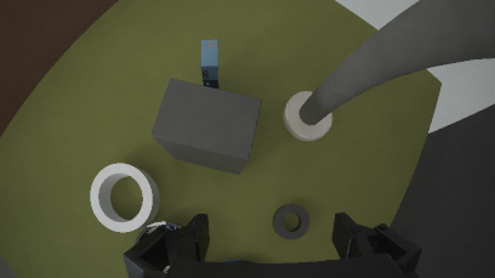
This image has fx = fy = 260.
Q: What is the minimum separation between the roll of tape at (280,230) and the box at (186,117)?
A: 3 inches
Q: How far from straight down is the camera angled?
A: 14°
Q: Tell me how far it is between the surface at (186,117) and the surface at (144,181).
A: 6 inches
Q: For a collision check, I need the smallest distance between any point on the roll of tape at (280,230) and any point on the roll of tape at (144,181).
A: 7 inches
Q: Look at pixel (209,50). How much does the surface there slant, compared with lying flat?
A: 0°
